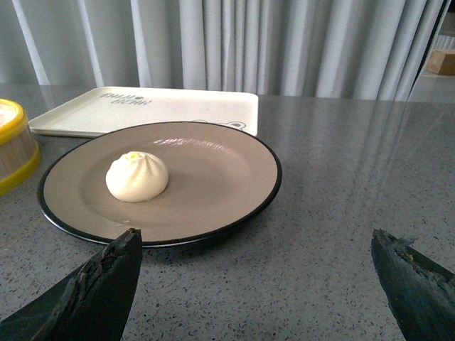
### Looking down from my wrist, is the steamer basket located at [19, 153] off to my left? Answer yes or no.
Yes

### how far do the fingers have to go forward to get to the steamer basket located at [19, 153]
Around 22.1 cm

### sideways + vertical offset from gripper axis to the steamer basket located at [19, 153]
Left 25.4 cm, down 7.4 cm

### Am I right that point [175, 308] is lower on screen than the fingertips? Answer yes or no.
Yes

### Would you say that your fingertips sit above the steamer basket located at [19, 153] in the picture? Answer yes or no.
No

